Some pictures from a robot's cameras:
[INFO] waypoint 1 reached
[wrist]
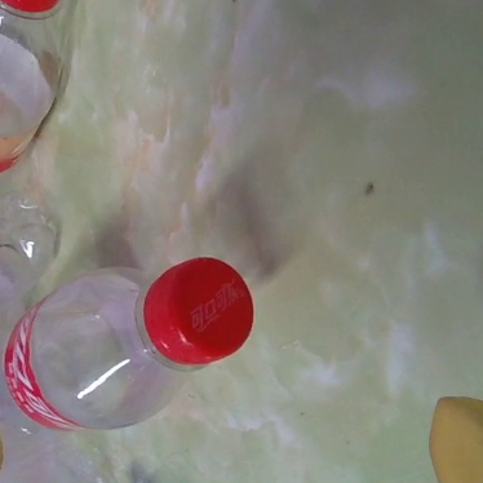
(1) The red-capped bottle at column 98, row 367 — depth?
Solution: around 17.8 cm
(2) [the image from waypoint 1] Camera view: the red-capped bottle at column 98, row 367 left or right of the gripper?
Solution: left
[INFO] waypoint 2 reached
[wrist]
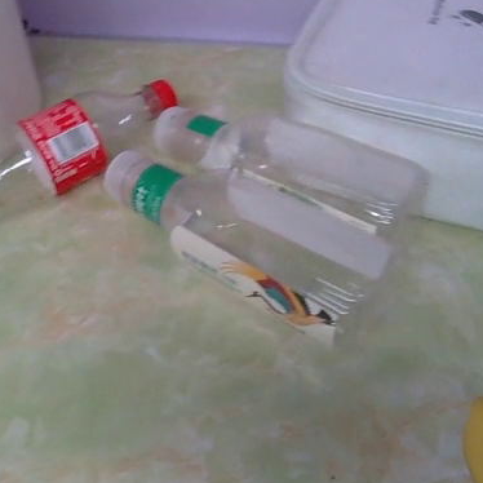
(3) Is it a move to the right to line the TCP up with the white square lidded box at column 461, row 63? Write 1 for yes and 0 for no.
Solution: 1
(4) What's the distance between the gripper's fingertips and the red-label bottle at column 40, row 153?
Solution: around 31.1 cm
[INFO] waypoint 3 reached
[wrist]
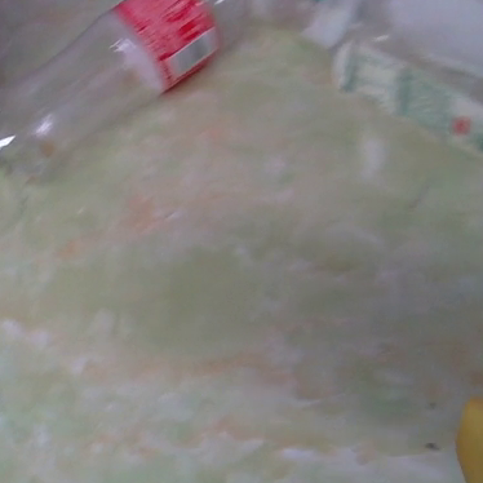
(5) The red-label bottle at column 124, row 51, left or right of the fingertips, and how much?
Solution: 5.4 cm to the left
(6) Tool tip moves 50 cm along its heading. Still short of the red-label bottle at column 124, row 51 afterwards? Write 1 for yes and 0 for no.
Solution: 0
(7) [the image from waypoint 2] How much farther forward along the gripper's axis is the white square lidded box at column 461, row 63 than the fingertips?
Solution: around 28.1 cm
